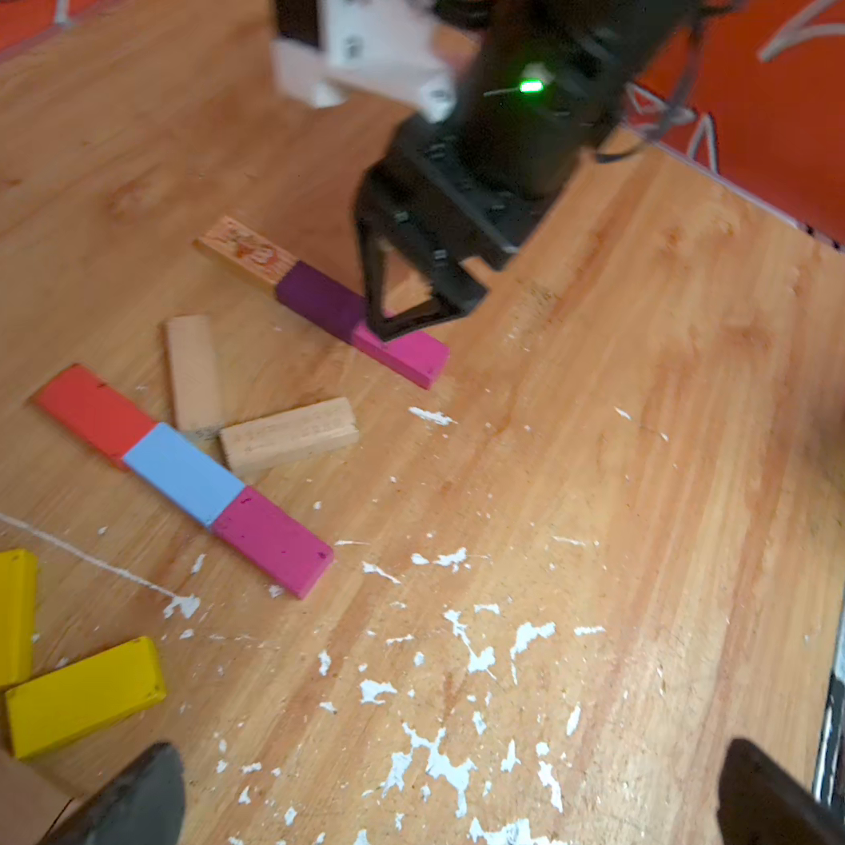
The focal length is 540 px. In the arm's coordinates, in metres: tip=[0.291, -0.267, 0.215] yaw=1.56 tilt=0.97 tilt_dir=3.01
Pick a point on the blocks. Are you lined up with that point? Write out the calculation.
Blocks: pixel (184, 482)
Spot straight below the gripper: (380, 766)
Offset right in the picture ≈ -0.114 m
Offset up in the picture ≈ 0.128 m
Picture right, in the arm's axes = (cos(yaw), sin(yaw)) = (cos(1.56), sin(1.56)) = (0.011, 1.000)
Picture up, in the arm's axes = (-sin(yaw), cos(yaw)) = (-1.000, 0.011)
Move = offset right * picture right + offset up * picture up = -0.114 * (0.011, 1.000) + 0.128 * (-1.000, 0.011) = (-0.129, -0.113) m
Target = tip + move = (0.291, -0.267) + (-0.129, -0.113) = (0.162, -0.380) m
Length of the move = sqrt((-0.129)^2 + (-0.113)^2) = 0.171 m
Lined up (within 0.02 m)? 0.171 >= 0.02, so no
